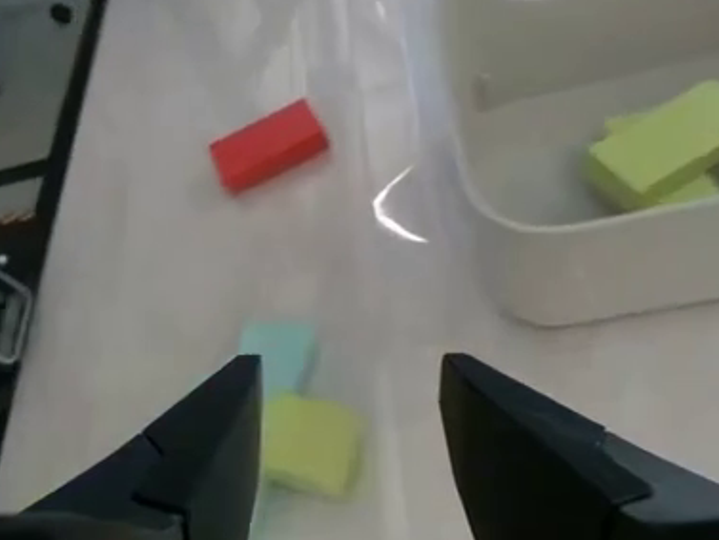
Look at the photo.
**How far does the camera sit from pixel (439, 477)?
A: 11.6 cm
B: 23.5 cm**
B

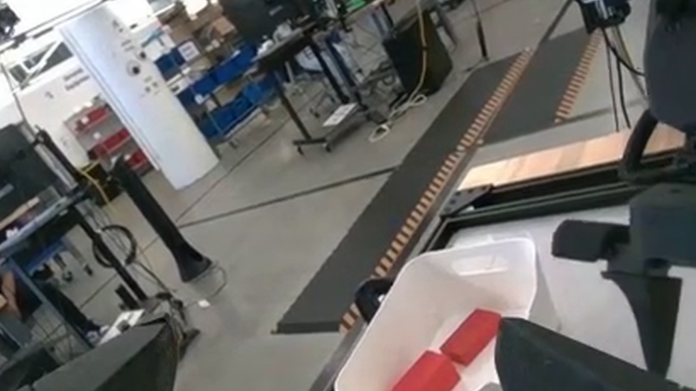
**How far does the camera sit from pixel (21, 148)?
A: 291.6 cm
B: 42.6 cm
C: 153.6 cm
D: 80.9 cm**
A

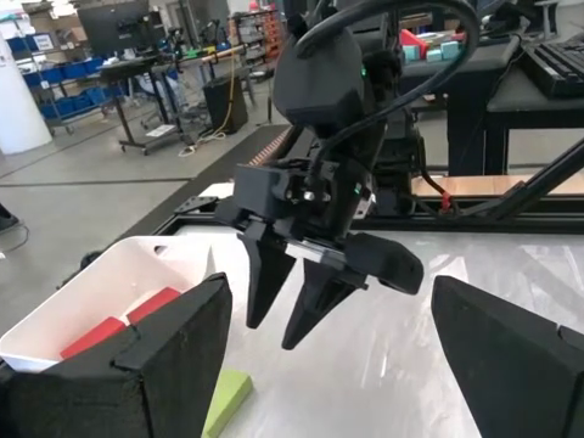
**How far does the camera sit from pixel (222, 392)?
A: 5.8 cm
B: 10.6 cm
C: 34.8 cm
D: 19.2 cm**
C

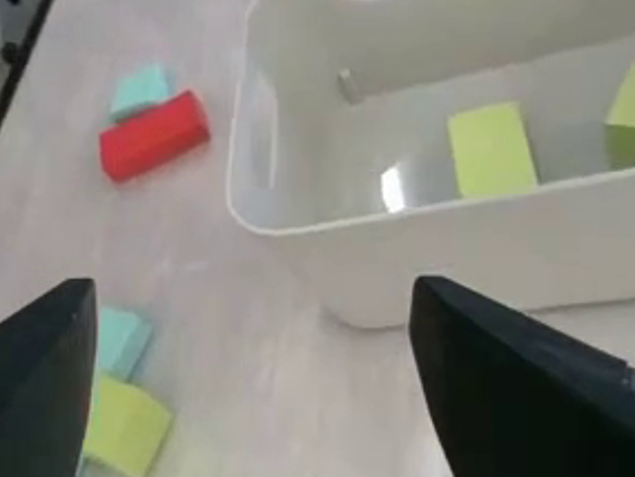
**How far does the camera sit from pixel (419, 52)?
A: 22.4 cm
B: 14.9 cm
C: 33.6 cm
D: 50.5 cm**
C

